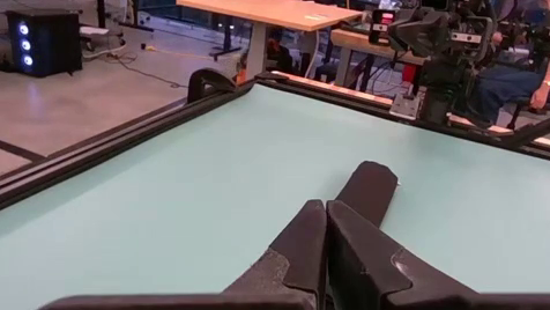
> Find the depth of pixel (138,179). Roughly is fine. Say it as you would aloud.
seventeen inches
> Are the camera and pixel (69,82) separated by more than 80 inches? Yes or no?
yes
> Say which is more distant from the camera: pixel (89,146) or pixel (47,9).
pixel (47,9)
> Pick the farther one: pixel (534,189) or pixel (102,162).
pixel (534,189)
